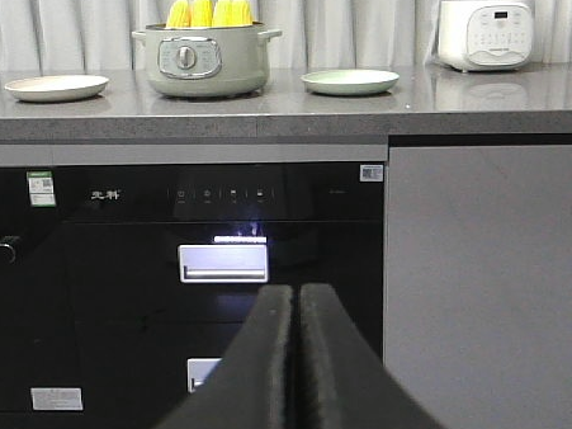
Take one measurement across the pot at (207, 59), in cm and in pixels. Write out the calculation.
Physical size ≈ 23.7 cm
Edge pixels: (146, 61), (267, 59)
Size in pixels = sqrt((267 - 146)^2 + (61 - 59)^2) = 121 px
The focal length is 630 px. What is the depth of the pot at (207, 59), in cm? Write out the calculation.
Distance from the camera = focal length * physical size / size in pixels = 630 * 23.7 / 121 = 123.4 cm
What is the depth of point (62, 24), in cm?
166.6
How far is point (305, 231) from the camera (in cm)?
112.8
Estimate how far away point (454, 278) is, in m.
1.15
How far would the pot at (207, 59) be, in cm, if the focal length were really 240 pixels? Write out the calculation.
Distance from the camera = focal length * physical size / size in pixels = 240 * 23.7 / 121 = 47.0 cm
